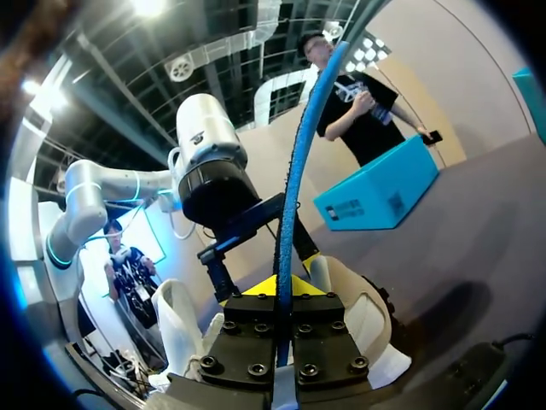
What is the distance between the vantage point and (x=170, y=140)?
4.613 meters

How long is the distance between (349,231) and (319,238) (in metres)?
0.168

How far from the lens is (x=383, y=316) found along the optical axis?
93mm

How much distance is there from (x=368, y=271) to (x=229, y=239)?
229mm

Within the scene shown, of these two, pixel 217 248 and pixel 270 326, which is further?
pixel 217 248

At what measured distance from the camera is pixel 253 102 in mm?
5218

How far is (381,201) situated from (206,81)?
5.539m

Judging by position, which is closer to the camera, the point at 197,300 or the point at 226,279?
the point at 226,279

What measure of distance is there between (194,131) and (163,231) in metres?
1.910

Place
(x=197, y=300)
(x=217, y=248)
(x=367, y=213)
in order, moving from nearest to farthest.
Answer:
1. (x=217, y=248)
2. (x=367, y=213)
3. (x=197, y=300)

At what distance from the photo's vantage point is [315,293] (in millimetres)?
88

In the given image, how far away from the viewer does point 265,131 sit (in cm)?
184.9

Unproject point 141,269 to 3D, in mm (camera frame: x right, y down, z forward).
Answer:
(-1317, 541, 1184)

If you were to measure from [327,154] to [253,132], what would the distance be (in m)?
0.828

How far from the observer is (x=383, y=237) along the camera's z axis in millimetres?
345

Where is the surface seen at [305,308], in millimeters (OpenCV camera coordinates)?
(9, 45, 73)

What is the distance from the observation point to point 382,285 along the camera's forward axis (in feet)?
0.691

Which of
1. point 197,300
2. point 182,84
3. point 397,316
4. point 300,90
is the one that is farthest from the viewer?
point 300,90

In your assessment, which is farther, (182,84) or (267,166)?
(182,84)

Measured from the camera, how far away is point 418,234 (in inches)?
9.98

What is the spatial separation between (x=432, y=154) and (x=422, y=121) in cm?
41.3

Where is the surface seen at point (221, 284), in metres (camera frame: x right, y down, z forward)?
(-0.073, 0.085, 0.183)

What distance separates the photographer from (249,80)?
14.466 feet
